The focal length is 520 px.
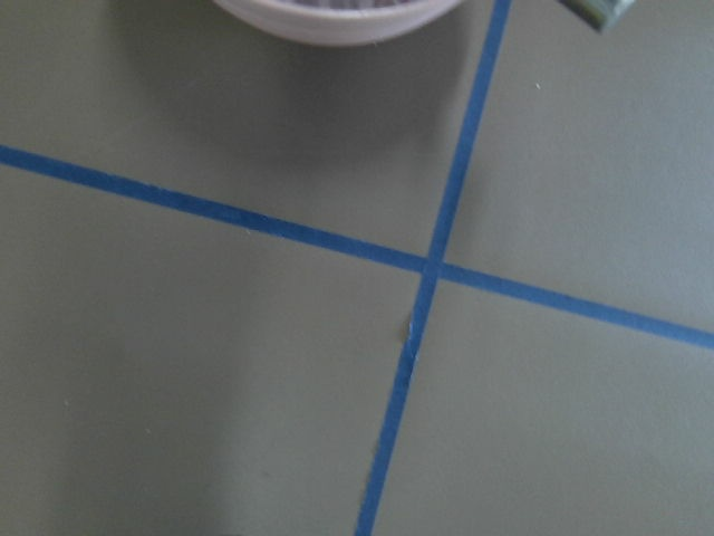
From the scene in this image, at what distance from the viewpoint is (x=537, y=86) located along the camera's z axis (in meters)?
0.306

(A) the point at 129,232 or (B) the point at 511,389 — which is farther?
(B) the point at 511,389

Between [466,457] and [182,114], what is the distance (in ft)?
0.830

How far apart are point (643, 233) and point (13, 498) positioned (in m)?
0.388

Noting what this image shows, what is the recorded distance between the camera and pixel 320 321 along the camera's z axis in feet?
0.958

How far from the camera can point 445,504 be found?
0.988 ft

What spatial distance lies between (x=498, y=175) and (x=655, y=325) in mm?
136

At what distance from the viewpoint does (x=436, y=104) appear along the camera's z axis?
0.982ft

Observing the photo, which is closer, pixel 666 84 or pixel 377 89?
pixel 377 89

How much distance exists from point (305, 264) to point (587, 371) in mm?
181

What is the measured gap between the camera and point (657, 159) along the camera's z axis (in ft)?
1.036

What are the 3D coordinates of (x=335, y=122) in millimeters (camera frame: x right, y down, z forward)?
(-13, -82, 292)

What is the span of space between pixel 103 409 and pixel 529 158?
279 mm

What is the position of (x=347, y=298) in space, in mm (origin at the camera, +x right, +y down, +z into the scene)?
(-6, 18, 294)

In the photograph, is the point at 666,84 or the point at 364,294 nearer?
the point at 364,294

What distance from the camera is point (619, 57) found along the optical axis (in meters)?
0.313

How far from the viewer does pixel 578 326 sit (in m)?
0.310

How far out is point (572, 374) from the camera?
310mm

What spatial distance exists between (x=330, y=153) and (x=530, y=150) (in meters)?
0.119

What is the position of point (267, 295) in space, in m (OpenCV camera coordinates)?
(-0.051, 0.016, 0.288)

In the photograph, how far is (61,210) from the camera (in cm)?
27.5
